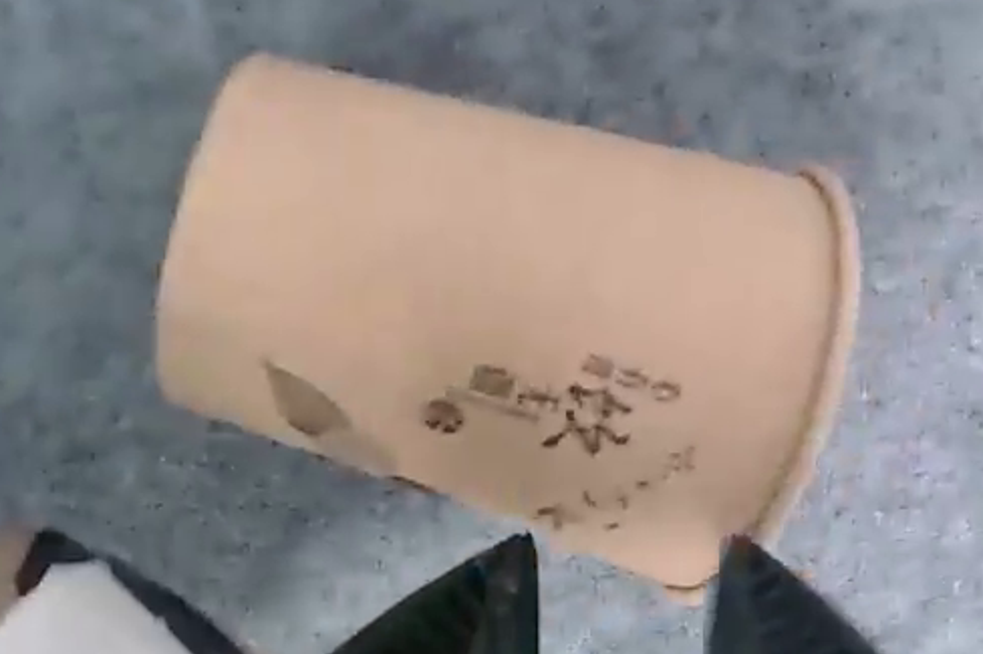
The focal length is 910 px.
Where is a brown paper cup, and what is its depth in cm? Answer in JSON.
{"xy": [571, 329], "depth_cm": 12.1}
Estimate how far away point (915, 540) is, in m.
0.224
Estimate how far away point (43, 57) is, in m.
0.143
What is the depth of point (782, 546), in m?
0.214
